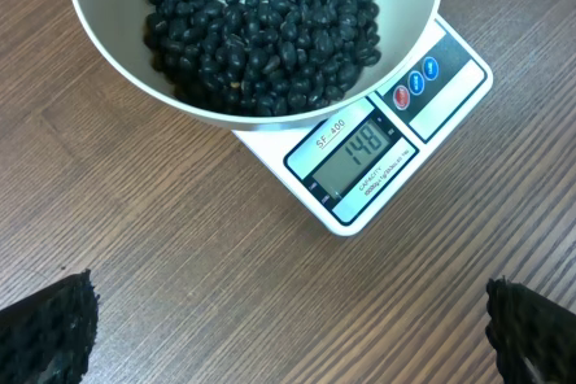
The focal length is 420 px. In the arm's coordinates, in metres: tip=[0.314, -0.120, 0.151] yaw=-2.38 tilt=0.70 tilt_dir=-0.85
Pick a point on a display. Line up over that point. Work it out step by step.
Display: at (366, 145)
Where the gripper would land: (289, 274)
Error right in the image ≈ 0.046 m
Error up in the image ≈ 0.077 m
Image right, in the arm's axes = (cos(yaw), sin(yaw)) = (cos(-2.38), sin(-2.38)) = (-0.724, -0.690)
Image up, in the arm's axes = (-sin(yaw), cos(yaw)) = (0.690, -0.724)
Move = error right × image right + error up × image up = 0.046 × (-0.724, -0.690) + 0.077 × (0.690, -0.724) = (0.020, -0.087) m
Goal = tip + move = (0.314, -0.120) + (0.020, -0.087) = (0.334, -0.207) m
Length of the move = √(0.020² + (-0.087)²) = 0.089 m
Already lined up (within 0.02 m)? 0.089 ≥ 0.02, so no
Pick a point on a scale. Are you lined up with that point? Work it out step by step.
Scale: at (345, 161)
Where the gripper would land: (289, 274)
Error right in the image ≈ 0.032 m
Error up in the image ≈ 0.066 m
Image right, in the arm's axes = (cos(yaw), sin(yaw)) = (cos(-2.38), sin(-2.38)) = (-0.724, -0.690)
Image up, in the arm's axes = (-sin(yaw), cos(yaw)) = (0.690, -0.724)
Move = error right × image right + error up × image up = 0.032 × (-0.724, -0.690) + 0.066 × (0.690, -0.724) = (0.022, -0.070) m
Goal = tip + move = (0.314, -0.120) + (0.022, -0.070) = (0.336, -0.190) m
Length of the move = √(0.022² + (-0.070)²) = 0.073 m
Lined up (within 0.02 m)? 0.073 ≥ 0.02, so no
